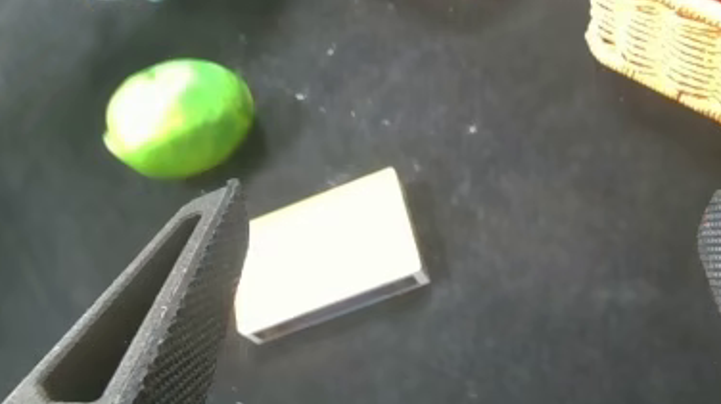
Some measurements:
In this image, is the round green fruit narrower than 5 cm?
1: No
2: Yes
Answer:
1
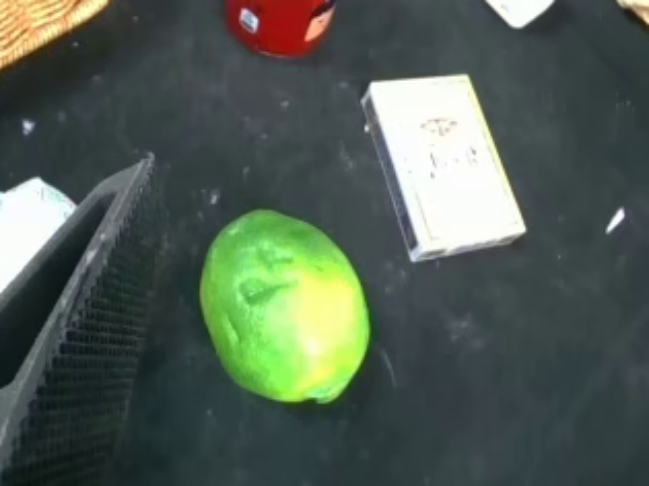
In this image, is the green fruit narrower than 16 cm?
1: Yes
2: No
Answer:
1
